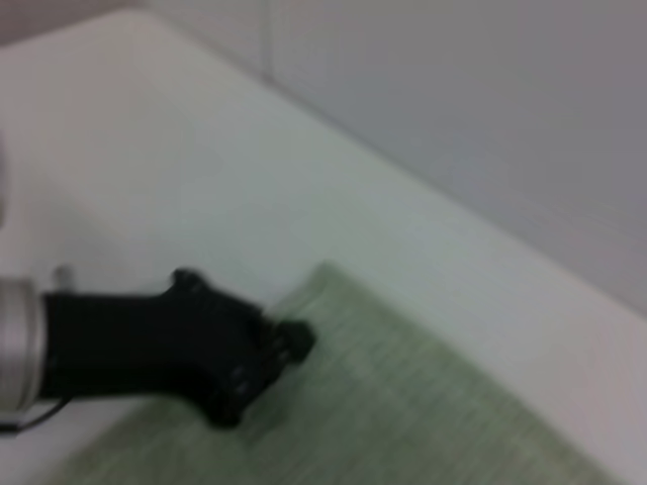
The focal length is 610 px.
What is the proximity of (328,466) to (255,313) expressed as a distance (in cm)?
8.4

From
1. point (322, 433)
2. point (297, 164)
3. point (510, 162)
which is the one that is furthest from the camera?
point (297, 164)

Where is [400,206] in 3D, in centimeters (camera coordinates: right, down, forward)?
(5.2, -2.8, 45.2)

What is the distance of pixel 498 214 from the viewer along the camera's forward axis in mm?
436

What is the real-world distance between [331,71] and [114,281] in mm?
233

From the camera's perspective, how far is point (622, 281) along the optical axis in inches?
15.40

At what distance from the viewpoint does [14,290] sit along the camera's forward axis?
0.783 feet

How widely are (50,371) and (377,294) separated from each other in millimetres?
204

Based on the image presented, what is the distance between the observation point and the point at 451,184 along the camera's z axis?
45.3 cm

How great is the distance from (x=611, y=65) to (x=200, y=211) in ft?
0.90

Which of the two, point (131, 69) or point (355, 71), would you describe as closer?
point (355, 71)

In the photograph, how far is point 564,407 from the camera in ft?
1.13

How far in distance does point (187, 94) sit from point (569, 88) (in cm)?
32.5

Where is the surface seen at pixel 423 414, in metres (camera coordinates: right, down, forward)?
(0.050, 0.092, 0.330)

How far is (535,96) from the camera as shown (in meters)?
0.36

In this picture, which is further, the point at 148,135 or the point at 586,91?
the point at 148,135

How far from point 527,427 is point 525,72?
20.2cm

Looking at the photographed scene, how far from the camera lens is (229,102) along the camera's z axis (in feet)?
1.75

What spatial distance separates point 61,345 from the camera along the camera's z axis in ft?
0.79

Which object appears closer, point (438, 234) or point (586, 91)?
point (586, 91)

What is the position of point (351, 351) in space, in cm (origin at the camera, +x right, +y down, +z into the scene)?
(1.2, 6.2, 35.5)

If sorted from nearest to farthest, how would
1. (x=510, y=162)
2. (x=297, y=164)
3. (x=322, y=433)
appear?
(x=322, y=433) < (x=510, y=162) < (x=297, y=164)

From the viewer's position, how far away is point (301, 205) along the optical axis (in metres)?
0.45
